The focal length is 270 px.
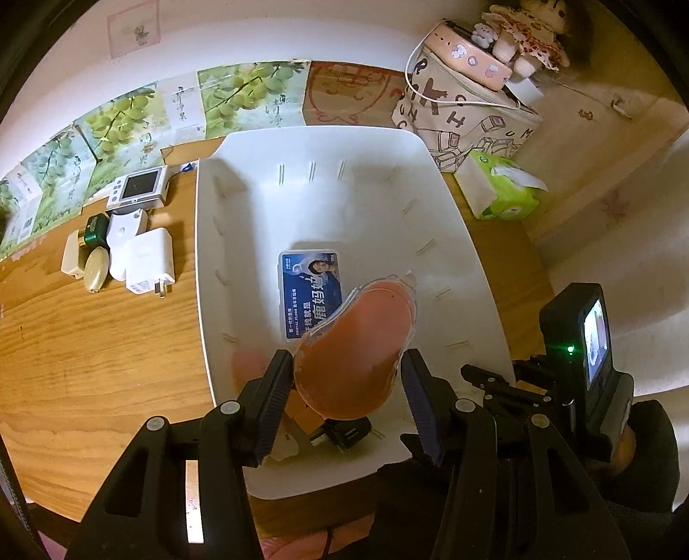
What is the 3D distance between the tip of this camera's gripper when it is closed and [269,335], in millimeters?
142

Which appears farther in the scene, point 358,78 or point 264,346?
point 358,78

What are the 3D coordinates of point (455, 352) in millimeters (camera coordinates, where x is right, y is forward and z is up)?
(126, 277, -73)

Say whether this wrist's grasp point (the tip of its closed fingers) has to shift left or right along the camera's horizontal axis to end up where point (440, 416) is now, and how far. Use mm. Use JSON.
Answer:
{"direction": "right", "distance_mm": 29}

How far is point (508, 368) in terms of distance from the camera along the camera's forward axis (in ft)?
0.676

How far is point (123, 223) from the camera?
22.7 cm

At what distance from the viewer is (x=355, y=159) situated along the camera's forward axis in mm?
302

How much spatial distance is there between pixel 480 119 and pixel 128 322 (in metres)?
0.505

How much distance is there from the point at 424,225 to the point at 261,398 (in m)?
0.275

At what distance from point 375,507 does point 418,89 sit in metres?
0.543

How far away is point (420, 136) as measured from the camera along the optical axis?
34.5 centimetres

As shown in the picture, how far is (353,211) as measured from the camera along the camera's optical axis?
318 mm

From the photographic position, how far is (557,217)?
1.075 ft

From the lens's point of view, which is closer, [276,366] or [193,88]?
[276,366]

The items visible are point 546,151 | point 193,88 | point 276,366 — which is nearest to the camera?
point 276,366

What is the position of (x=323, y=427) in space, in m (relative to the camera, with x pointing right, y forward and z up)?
(-0.017, 0.186, -0.109)

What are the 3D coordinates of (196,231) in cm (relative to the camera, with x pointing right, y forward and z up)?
(-11.4, 17.6, 4.3)

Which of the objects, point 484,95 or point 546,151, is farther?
point 546,151

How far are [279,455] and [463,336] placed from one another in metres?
0.220

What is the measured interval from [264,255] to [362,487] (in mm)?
272

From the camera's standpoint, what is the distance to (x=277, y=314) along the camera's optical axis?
0.260 m

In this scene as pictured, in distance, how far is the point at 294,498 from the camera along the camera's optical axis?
0.668 feet

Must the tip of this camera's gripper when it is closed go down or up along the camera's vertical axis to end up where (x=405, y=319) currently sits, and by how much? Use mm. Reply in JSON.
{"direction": "up", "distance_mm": 21}

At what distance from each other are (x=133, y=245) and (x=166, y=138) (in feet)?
0.696

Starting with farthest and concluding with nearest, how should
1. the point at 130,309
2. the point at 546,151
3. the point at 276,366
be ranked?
the point at 546,151 > the point at 130,309 > the point at 276,366

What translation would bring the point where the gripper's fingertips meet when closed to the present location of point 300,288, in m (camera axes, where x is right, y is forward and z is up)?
(-0.041, 0.108, 0.034)

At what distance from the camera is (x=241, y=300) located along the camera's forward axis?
25.5 centimetres
